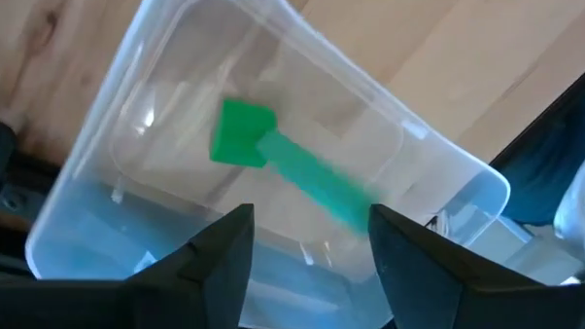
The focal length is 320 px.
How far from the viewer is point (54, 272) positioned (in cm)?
15.0

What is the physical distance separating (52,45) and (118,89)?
3.3cm

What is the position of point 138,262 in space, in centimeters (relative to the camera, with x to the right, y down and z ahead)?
(-8.5, 5.4, 17.2)

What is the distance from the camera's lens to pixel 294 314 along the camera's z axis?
227 millimetres

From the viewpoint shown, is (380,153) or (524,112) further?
(524,112)

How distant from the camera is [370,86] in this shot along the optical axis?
207 millimetres

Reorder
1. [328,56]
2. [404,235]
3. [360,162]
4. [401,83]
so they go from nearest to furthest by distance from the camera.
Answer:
[404,235] → [328,56] → [401,83] → [360,162]

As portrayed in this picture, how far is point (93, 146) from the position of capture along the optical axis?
0.176m

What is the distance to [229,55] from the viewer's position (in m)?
0.172

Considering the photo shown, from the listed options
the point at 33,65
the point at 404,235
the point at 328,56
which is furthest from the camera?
the point at 328,56

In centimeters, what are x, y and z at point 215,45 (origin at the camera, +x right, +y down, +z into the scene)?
(-4.1, -6.4, 16.7)

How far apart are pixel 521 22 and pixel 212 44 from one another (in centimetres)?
20.7

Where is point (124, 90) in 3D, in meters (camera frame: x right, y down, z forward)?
(-0.089, -0.040, 0.165)

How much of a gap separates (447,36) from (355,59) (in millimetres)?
65

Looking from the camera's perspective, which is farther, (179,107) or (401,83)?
(401,83)

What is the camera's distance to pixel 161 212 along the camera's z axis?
7.83 inches

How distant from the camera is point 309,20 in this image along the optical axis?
17.4 centimetres

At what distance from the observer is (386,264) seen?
0.301 feet

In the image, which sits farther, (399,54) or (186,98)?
(399,54)

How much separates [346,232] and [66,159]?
201 mm

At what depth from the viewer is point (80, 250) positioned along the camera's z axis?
0.160 metres

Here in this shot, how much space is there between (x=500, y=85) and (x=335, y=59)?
14.0 centimetres

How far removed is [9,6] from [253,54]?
11.0cm
